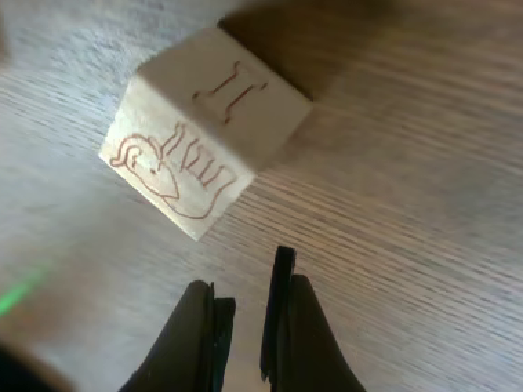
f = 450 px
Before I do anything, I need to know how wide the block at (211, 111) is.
3.0 cm
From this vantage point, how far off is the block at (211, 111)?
8.7 cm
